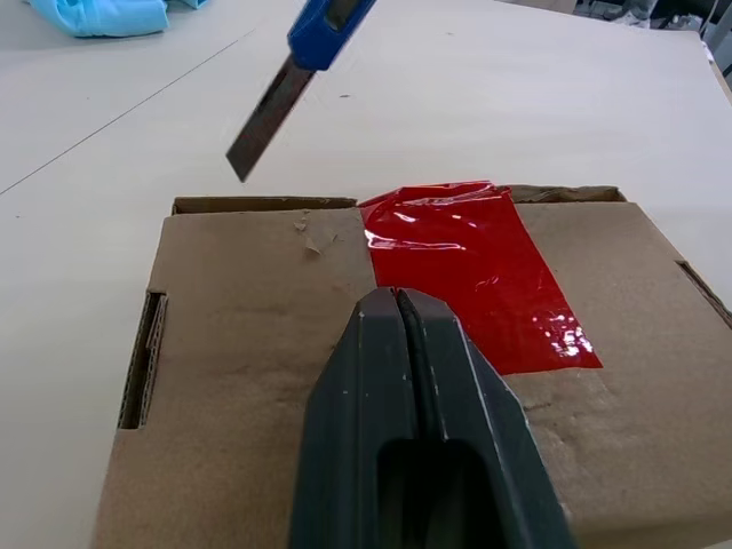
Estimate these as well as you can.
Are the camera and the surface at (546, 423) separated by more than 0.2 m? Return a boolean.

false

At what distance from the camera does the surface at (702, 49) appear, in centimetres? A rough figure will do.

Its depth is about 47 cm.

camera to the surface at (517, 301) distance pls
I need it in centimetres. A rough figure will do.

It's 11 cm away.

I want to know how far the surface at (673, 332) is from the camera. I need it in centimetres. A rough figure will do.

Roughly 11 cm.

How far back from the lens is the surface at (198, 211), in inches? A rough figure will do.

Looks like 6 in.

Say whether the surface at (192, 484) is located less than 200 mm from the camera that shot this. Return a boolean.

true

